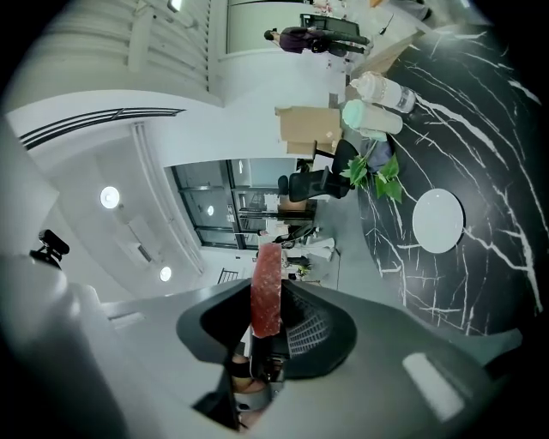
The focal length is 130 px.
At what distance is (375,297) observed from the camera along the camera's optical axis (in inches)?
43.54

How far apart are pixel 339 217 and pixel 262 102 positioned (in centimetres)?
275.6

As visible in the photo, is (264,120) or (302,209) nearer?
(264,120)

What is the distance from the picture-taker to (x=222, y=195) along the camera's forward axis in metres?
3.857

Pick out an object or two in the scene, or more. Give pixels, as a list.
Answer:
- plate [437, 220]
- meat [266, 279]

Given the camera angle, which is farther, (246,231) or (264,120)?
(246,231)

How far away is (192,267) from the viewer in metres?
5.283

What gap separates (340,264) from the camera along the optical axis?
208.6 centimetres

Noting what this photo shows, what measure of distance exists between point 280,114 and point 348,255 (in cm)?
291.4

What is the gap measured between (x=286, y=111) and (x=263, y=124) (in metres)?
0.553

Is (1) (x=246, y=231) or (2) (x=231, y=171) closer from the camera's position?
(2) (x=231, y=171)

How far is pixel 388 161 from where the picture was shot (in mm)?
323

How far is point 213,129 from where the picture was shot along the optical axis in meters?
2.448

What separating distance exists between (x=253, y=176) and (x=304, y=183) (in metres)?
2.154

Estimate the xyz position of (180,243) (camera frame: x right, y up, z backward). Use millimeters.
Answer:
(-3378, -988, -4146)

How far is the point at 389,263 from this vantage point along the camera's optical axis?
1.188ft

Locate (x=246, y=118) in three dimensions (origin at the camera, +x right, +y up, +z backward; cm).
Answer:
(-54.5, 207.1, -232.3)

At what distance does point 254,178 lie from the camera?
3435mm
